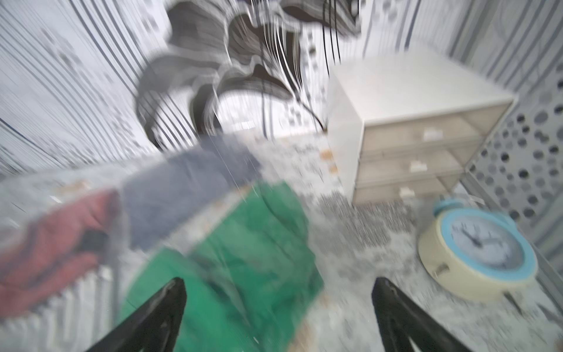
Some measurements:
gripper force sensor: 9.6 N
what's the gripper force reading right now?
9.6 N
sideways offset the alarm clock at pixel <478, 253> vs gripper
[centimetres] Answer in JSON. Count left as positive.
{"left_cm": -20.2}
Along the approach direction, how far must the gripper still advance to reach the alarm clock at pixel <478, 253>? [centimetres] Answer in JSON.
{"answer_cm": 8.6}
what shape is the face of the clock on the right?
Round
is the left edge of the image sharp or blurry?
Blurry
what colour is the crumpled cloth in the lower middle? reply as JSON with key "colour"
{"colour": "green"}
